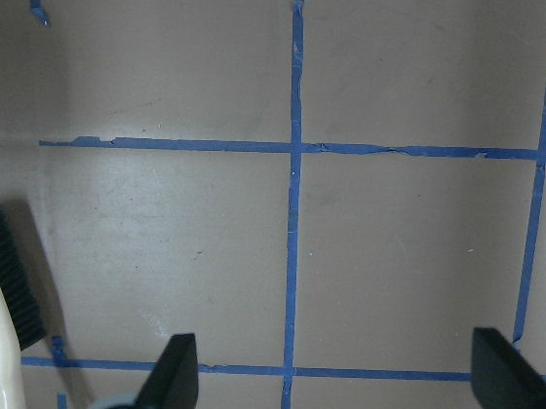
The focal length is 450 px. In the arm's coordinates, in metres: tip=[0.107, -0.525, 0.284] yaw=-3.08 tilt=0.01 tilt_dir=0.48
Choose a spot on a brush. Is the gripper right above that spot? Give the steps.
Brush: pixel (13, 321)
Spot straight below the gripper: (314, 202)
Gap right in the image ~ -0.304 m
Gap up in the image ~ -0.111 m
Image right, in the arm's axes = (cos(yaw), sin(yaw)) = (cos(-3.08), sin(-3.08)) = (-0.998, -0.062)
Image up, in the arm's axes = (-sin(yaw), cos(yaw)) = (0.062, -0.998)
Move = gap right * image right + gap up * image up = -0.304 * (-0.998, -0.062) + (-0.111) * (0.062, -0.998) = (0.297, 0.130) m
Goal = tip + move = (0.107, -0.525) + (0.297, 0.130) = (0.404, -0.395) m
Length of the move = sqrt(0.297**2 + 0.130**2) = 0.324 m
Lined up (within 0.02 m)? 0.324 >= 0.02, so no
